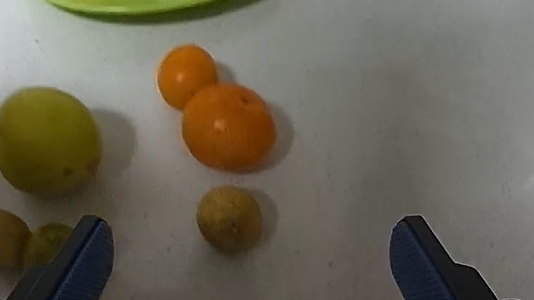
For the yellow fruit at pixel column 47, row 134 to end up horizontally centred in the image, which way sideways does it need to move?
Right
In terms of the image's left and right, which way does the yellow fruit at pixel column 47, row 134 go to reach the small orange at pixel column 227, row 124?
Right
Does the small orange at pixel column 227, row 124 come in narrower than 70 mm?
Yes
